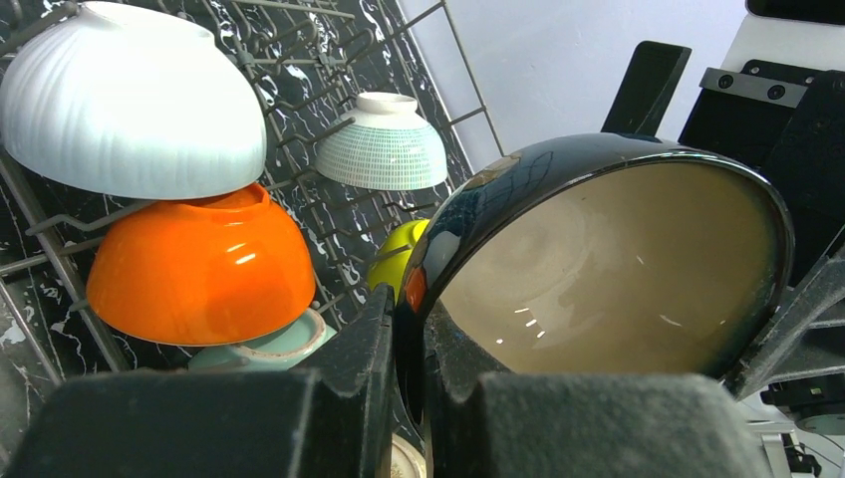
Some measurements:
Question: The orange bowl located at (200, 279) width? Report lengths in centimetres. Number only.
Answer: 6.9

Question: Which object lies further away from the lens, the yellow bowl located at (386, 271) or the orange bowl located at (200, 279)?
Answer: yellow bowl

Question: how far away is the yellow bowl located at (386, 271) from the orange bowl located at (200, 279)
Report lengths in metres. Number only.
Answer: 0.165

